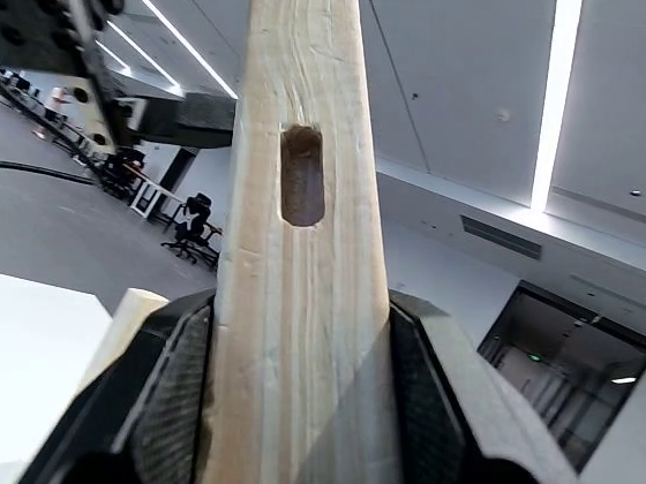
Depth estimate for point (428, 352), please.
6 cm
What is the depth value of point (253, 150)?
10 cm
Point (67, 66) and point (245, 308): which of them is farther from the lens?
Point (67, 66)
